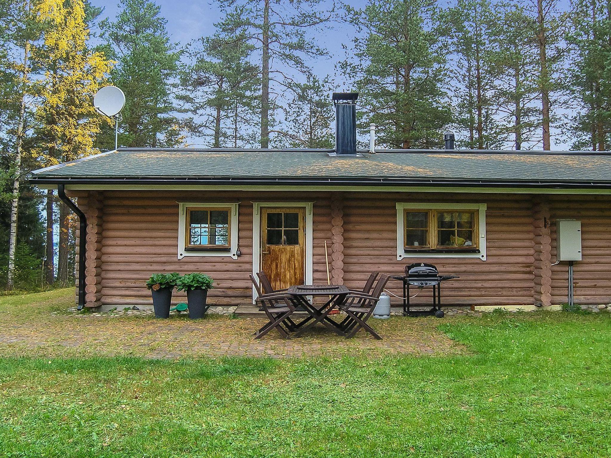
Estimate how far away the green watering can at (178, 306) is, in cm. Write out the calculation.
Opposite edges: (170, 309), (187, 306)
True size ≈ 34.7 cm
Apparent size = sqrt((187 - 170)^2 + (309 - 306)^2) = 17 px
Focal length ≈ 430 px
Depth = focal length * true size / apparent size = 430 * 34.7 / 17 = 877.7 cm
